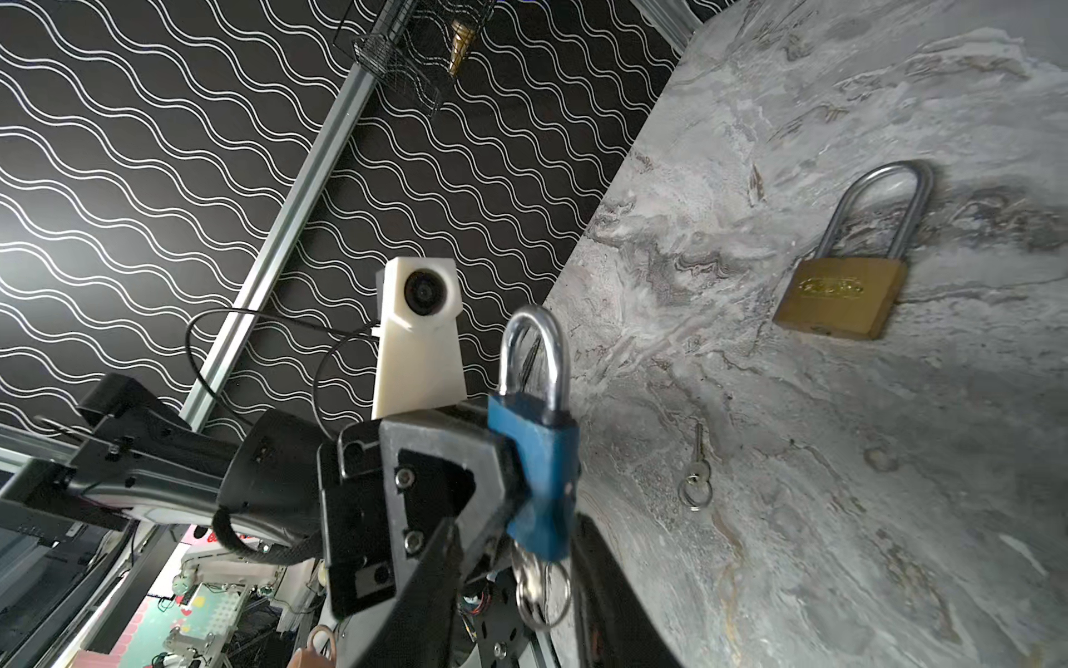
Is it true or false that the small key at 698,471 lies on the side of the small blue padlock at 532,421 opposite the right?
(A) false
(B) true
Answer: A
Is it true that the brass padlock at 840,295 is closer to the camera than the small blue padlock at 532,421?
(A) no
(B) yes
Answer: A
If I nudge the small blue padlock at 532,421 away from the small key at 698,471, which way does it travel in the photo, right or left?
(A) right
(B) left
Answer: B
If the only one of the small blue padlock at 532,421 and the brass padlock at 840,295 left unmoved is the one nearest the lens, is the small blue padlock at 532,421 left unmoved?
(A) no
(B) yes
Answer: B
